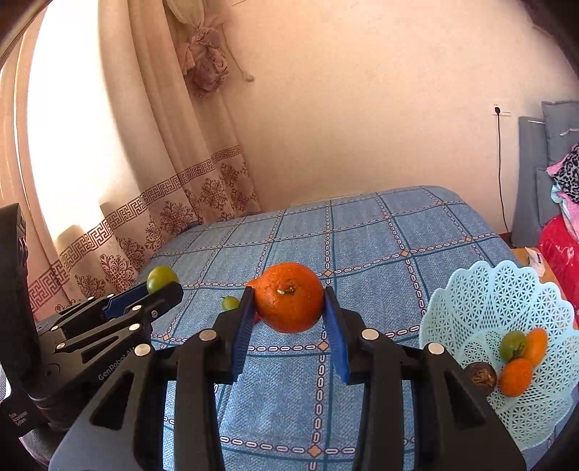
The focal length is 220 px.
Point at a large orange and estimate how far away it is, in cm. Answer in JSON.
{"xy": [288, 290], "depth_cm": 10.4}
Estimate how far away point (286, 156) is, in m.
1.128
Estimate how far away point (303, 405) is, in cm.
18.0
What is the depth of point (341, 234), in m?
0.425
